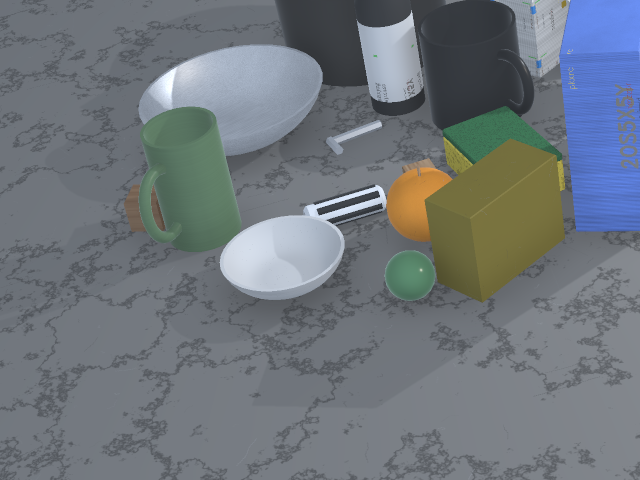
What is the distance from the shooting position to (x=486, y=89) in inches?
55.49

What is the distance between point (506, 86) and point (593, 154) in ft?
0.64

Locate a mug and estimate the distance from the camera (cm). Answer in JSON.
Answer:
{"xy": [188, 181], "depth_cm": 132.0}

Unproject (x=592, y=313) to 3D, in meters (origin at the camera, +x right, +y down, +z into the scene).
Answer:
(0.207, 0.056, 1.204)

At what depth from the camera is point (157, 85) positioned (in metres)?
1.53

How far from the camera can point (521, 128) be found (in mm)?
1364

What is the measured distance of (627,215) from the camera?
1.27 meters

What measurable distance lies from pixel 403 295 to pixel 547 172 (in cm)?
14.8

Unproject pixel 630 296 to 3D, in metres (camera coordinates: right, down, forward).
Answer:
(0.237, 0.043, 1.212)

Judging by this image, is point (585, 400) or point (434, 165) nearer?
point (585, 400)

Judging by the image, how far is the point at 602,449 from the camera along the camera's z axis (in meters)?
1.08

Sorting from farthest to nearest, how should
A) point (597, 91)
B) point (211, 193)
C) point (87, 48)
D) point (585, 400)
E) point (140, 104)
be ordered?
1. point (87, 48)
2. point (140, 104)
3. point (211, 193)
4. point (597, 91)
5. point (585, 400)

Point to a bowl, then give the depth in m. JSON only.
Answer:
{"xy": [241, 92], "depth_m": 1.556}

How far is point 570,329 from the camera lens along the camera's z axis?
3.913ft

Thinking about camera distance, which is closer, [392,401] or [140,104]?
[392,401]

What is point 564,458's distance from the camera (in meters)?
1.08

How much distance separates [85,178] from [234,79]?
18.2 centimetres

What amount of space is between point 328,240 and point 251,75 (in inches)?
11.92

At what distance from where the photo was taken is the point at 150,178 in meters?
1.30
